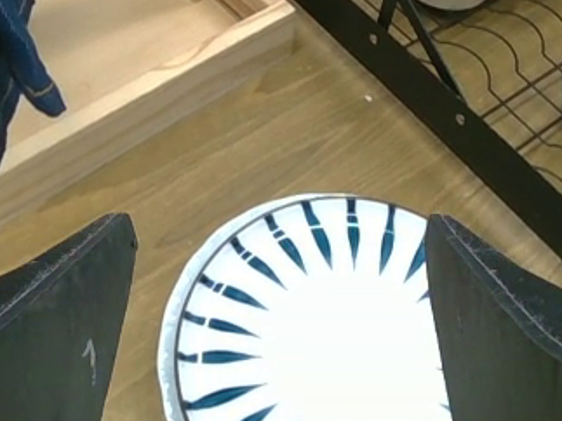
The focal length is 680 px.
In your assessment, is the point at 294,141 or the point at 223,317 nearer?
the point at 223,317

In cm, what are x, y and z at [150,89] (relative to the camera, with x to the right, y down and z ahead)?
(-9.2, -8.6, 48.0)

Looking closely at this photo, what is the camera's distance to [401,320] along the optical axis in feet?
1.371

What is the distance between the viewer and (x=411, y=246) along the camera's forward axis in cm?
43.9

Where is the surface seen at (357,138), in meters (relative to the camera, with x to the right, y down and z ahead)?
(0.061, -0.057, 0.534)

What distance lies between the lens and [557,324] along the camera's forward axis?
8.7 cm

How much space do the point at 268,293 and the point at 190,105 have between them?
0.587 feet

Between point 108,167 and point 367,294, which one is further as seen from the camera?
point 108,167

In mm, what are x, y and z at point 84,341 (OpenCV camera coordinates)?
(-34, 23, 122)

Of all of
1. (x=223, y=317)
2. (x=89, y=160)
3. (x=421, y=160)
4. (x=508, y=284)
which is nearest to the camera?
(x=508, y=284)

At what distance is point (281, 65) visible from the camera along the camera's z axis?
1.861ft

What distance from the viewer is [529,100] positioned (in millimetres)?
551

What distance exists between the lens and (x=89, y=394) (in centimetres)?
12.6

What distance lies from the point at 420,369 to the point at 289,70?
10.84 inches

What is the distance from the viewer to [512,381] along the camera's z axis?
0.091m

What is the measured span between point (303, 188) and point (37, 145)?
18.8 centimetres

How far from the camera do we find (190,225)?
486mm

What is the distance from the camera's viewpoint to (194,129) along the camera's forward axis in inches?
20.82

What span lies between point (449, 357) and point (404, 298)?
29.9cm

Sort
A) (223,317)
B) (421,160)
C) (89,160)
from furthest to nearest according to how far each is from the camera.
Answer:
(421,160), (89,160), (223,317)

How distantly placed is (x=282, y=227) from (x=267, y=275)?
0.034 meters

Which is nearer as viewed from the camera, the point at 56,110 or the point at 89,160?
the point at 56,110

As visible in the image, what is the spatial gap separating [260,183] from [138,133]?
9.8cm
